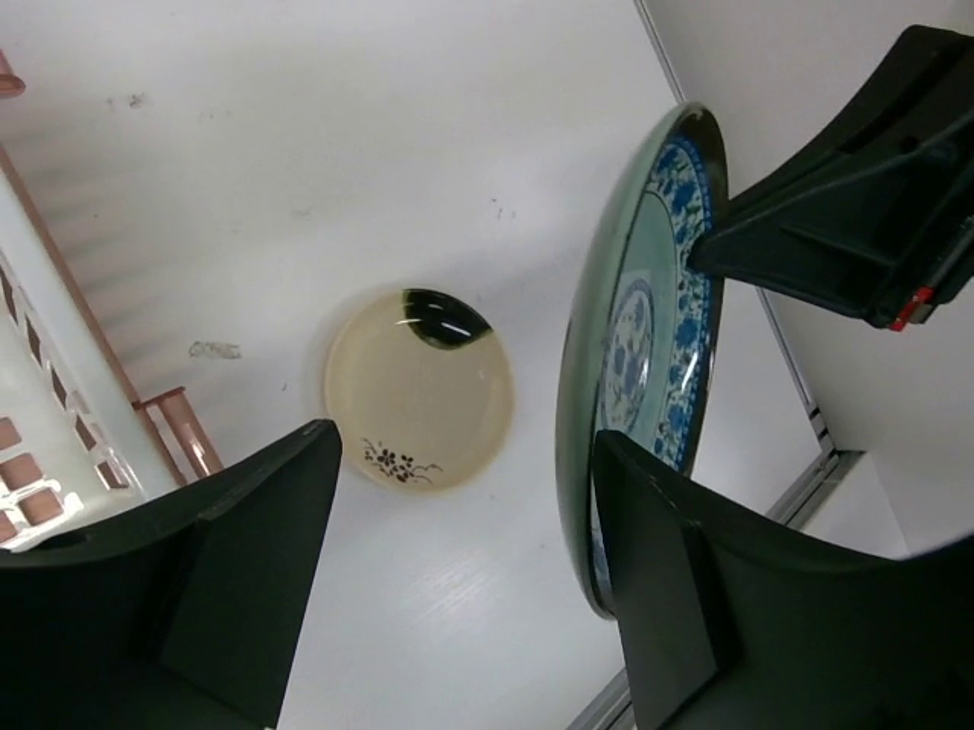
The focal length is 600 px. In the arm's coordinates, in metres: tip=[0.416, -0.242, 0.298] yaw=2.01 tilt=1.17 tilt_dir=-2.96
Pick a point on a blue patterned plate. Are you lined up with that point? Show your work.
Blue patterned plate: pixel (641, 338)
Where the gripper would land, going straight down: (255, 475)
Gap right in the picture ≈ 0.076 m
Gap up in the picture ≈ 0.039 m
Picture right, in the arm's axes = (cos(yaw), sin(yaw)) = (cos(2.01), sin(2.01)) = (-0.425, 0.905)
Picture up, in the arm's axes = (-sin(yaw), cos(yaw)) = (-0.905, -0.425)
Move = gap right * picture right + gap up * picture up = 0.076 * (-0.425, 0.905) + 0.039 * (-0.905, -0.425) = (-0.068, 0.052) m
Target = tip + move = (0.416, -0.242) + (-0.068, 0.052) = (0.348, -0.190) m
Distance to move = sqrt((-0.068)^2 + 0.052^2) = 0.086 m
Lined up (within 0.02 m)? 0.086 >= 0.02, so no
